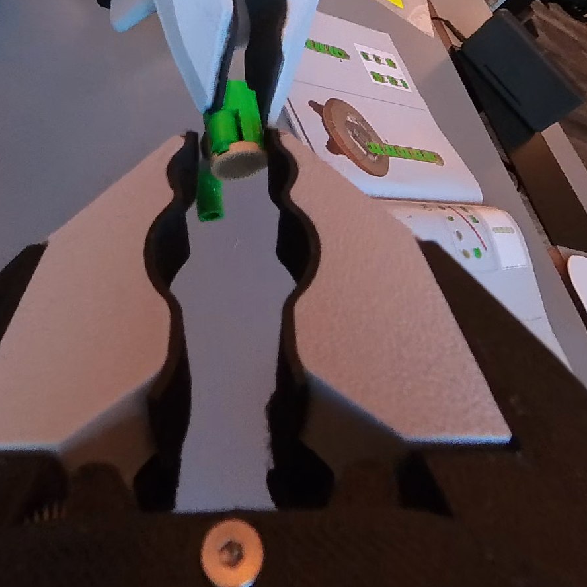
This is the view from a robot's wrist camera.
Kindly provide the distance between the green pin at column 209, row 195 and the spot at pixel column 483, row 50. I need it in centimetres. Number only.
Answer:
53.5
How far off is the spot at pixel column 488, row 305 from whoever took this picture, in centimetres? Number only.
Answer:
8.8
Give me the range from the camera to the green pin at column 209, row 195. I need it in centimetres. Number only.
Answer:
14.1
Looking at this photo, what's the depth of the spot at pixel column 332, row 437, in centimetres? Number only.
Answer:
7.6
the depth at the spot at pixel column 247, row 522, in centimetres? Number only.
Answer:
5.8
